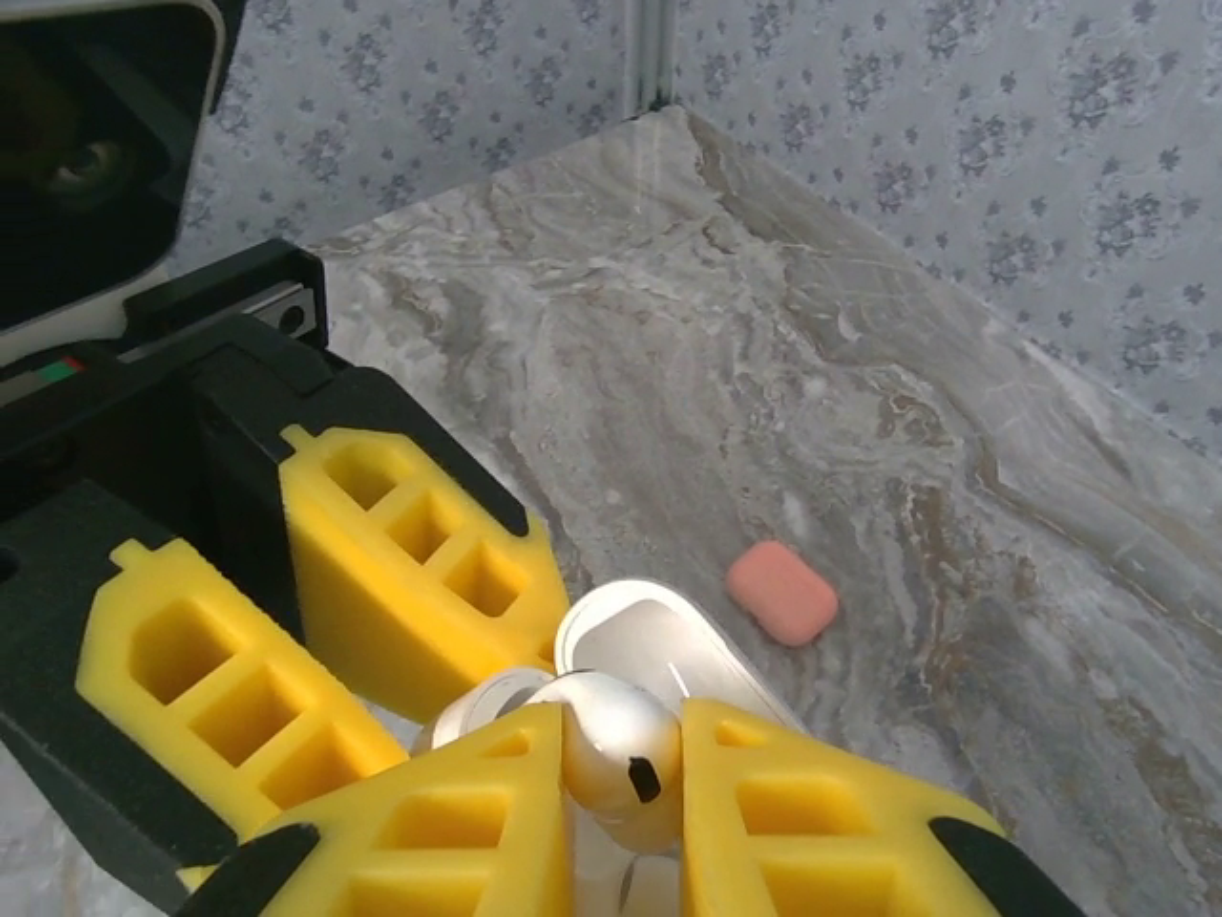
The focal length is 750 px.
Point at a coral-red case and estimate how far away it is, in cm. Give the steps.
Position in the image: (781, 591)
Edges: (742, 554), (822, 633)
Apparent size = √((822 − 742)² + (633 − 554)²) = 112 px
True size ≈ 6.1 cm
Depth = focal length × true size / apparent size = 750 × 6.1 / 112 = 40.8 cm
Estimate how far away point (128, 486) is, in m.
0.111
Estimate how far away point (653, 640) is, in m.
0.102
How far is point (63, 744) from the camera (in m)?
0.077
